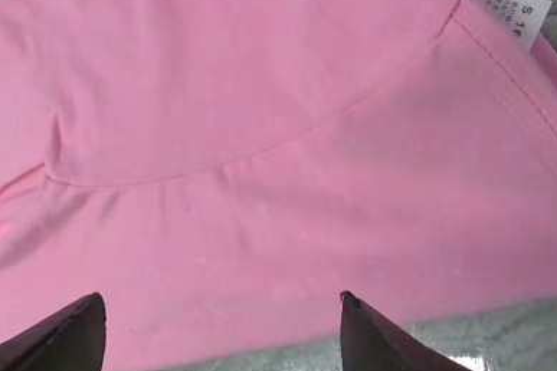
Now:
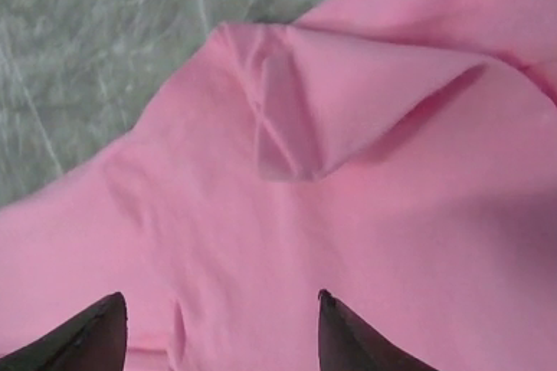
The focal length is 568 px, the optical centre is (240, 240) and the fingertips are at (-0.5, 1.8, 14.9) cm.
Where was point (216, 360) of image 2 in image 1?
[86, 154]
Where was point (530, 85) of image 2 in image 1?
out of view
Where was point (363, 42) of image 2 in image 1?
out of view
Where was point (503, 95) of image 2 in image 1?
out of view
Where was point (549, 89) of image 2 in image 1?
out of view
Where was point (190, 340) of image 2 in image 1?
[65, 145]
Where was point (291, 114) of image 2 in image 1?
out of view
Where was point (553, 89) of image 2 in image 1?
out of view
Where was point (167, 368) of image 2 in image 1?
[43, 176]
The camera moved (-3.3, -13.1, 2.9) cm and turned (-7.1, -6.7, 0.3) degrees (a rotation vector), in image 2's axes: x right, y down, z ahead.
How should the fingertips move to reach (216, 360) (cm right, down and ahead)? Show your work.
Same point in image 1: (86, 154)
Lens distortion: small
With the camera's turn undone = (86, 154) rotated by (7.1, 6.7, -0.3) degrees = (152, 84)
Parallax in y = 84 − 360 = -276 px
Pixels from centre = 84 − 240 = -156 px
Depth = (focal length × move down − pixels from centre × move ahead) / parallax = (568 × (-13.1) − (-156) × 2.9) / (-276) = (-7440.8 − (-452.4)) / (-276) = -6988.4 / (-276) = 25.3 cm
Right of the camera = (x − centre x) × depth / focal length = (216 − 240) × 25.3 / 568 = -1.1 cm
Down from the camera = (y − centre y) × depth / focal length = (360 − 240) × 25.3 / 568 = 5.3 cm
Offset = (right, down, depth) − fingertips = (-1.1, 5.3, 25.3) − (-0.5, 1.8, 14.9) = (-0.6, 3.5, 10.4) cm
Between the fingers? no
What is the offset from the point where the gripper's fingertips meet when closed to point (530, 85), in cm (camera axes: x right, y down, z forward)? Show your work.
Same point in image 1: out of view, so can't triangulate
Estimated depth ≈ 14.5 cm
Right of the camera = (x − centre x) × depth / focal length = (530 − 240) × 14.5 / 568 = 7.4 cm
Down from the camera = (y − centre y) × depth / focal length = (85 − 240) × 14.5 / 568 = -4.0 cm
Offset = (right, down, depth) − fingertips = (7.4, -4.0, 14.5) − (-0.5, 1.8, 14.9) = (7.9, -5.8, -0.4) cm
Between the fingers? no
